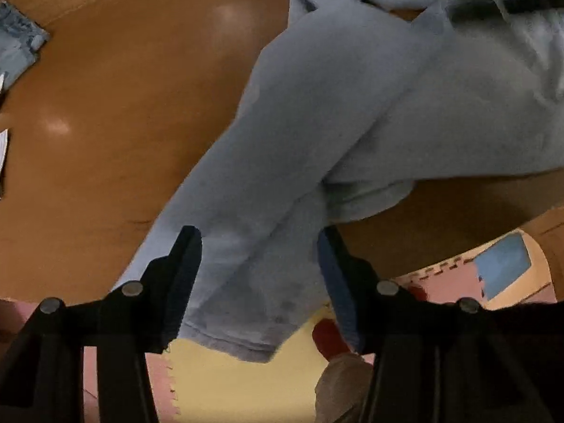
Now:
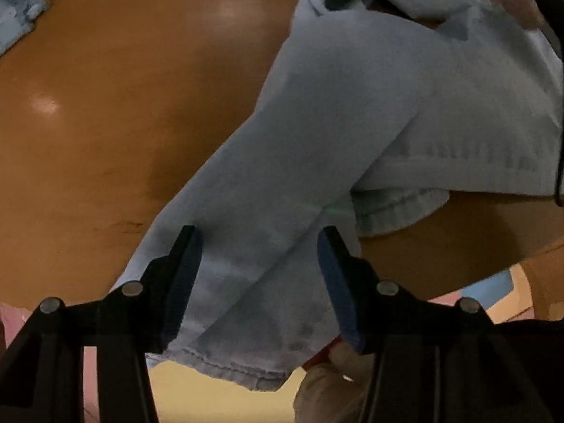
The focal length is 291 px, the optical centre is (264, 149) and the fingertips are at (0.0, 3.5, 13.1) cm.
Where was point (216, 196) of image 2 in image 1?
[209, 195]
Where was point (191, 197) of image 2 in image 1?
[187, 197]
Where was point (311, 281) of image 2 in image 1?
[290, 263]
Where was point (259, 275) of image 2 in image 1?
[245, 258]
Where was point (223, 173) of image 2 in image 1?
[213, 174]
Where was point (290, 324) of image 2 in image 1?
[273, 300]
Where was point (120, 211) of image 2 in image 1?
[130, 213]
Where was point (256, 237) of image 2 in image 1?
[243, 229]
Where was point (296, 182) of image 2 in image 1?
[273, 175]
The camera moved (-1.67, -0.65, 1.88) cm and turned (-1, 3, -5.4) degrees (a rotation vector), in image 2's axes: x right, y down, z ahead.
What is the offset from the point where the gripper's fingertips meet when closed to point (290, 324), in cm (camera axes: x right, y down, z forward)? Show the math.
Same point in image 1: (273, 300)
Lens distortion: too large to triangulate
Depth by eye ≈ 12.5 cm
Right of the camera ≈ 1.3 cm
Down from the camera ≈ 8.6 cm
Offset = (right, down, depth) − fingertips = (1.3, 8.6, 12.5) − (0.0, 3.5, 13.1) = (1.3, 5.1, -0.6) cm
Between the fingers? no
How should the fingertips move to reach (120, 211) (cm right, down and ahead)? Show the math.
Same point in image 1: (130, 213)
Lens distortion: too large to triangulate
Depth by eye ≈ 15.9 cm
Right of the camera ≈ -8.7 cm
Down from the camera ≈ 3.8 cm
Offset = (right, down, depth) − fingertips = (-8.7, 3.8, 15.9) − (0.0, 3.5, 13.1) = (-8.7, 0.3, 2.8) cm
Between the fingers? no
